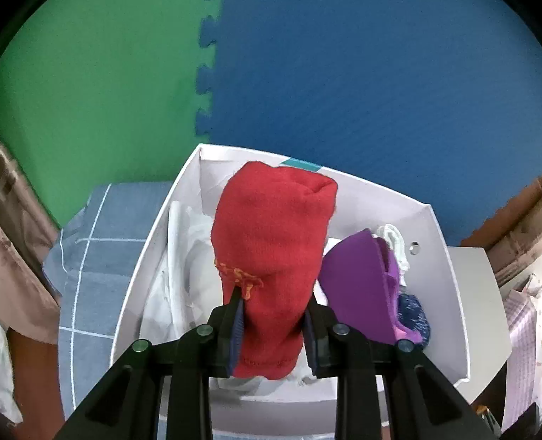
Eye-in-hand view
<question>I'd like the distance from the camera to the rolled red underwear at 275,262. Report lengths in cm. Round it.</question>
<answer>8</answer>
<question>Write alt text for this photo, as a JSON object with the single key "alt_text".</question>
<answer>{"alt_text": "A black two-fingered gripper holds a bundle of red fabric over an open white container with white, purple and blue fabric items inside."}</answer>
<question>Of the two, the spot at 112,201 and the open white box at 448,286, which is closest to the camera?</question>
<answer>open white box at 448,286</answer>
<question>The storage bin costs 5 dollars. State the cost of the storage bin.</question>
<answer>The storage bin costs 5 dollars.</answer>
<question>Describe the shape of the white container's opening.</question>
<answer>It is roughly rectangular with rounded corners.</answer>
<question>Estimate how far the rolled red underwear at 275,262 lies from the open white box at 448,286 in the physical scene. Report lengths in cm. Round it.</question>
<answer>22</answer>
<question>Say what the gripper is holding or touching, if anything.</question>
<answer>The gripper's black fingers are holding a bundle of red fabric.</answer>
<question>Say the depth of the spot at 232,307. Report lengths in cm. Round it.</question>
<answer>9</answer>
